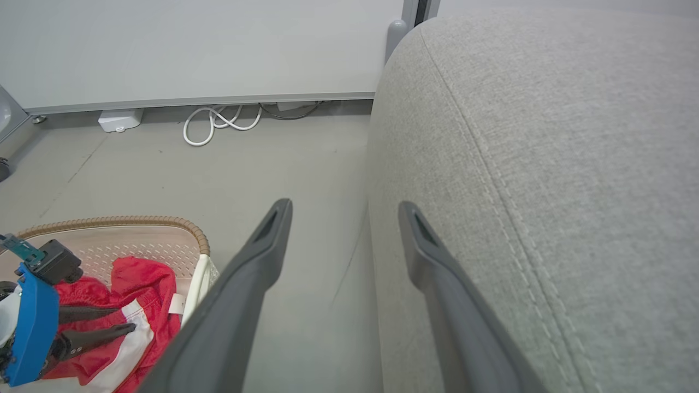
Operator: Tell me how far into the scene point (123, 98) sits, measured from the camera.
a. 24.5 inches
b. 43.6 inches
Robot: a.
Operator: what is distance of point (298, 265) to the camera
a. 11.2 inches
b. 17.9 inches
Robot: b.
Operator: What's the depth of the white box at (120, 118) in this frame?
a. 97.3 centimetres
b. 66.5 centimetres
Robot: b.
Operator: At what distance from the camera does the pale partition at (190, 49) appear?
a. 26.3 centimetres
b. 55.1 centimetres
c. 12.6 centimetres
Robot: b.
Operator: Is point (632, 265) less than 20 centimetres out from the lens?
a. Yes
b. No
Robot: a.
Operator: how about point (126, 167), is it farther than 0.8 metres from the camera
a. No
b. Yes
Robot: a.
